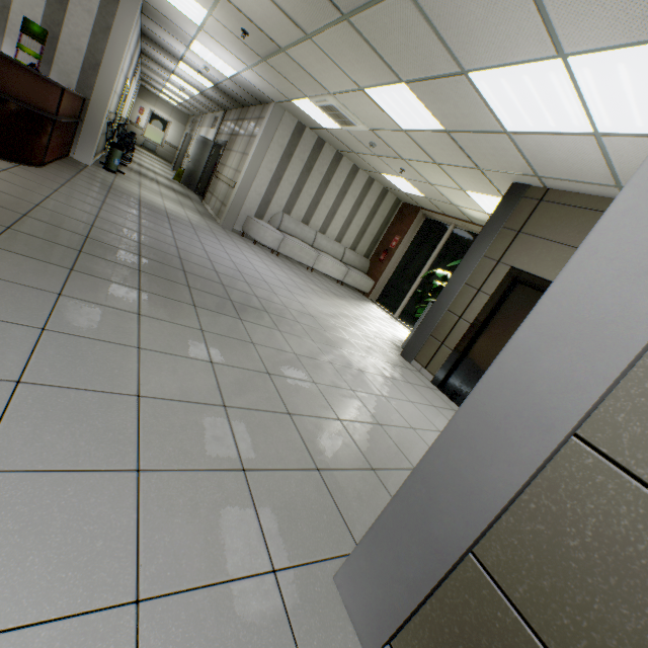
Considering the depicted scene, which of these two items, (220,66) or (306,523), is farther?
(220,66)

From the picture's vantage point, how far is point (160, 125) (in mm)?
21406

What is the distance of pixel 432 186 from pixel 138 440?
25.6ft

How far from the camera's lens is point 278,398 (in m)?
2.49

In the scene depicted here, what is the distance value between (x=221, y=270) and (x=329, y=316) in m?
1.99

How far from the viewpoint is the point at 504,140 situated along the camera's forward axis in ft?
13.4

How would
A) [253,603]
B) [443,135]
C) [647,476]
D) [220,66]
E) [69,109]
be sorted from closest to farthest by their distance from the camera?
[647,476] → [253,603] → [443,135] → [69,109] → [220,66]

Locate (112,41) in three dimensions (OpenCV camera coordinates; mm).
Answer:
(-4054, -5435, 6223)

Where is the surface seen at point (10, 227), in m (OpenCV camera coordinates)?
(-2.66, -0.82, 2.75)

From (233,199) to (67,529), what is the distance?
8540mm

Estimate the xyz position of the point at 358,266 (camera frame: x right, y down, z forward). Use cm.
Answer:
(119, -194, 1101)

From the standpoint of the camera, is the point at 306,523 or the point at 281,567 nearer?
the point at 281,567

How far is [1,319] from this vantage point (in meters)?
1.77

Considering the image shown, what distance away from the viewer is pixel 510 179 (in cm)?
502

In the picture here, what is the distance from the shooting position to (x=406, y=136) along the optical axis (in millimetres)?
5582

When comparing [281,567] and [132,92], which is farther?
[132,92]

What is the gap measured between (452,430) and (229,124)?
13.2m

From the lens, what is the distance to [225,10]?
480 cm

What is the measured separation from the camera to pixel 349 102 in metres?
5.54

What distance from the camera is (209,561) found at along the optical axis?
122cm

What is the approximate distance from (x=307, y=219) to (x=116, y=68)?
5.23 meters

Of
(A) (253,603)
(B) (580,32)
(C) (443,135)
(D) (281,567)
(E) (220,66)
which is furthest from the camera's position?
(E) (220,66)

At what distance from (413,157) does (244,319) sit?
501 centimetres
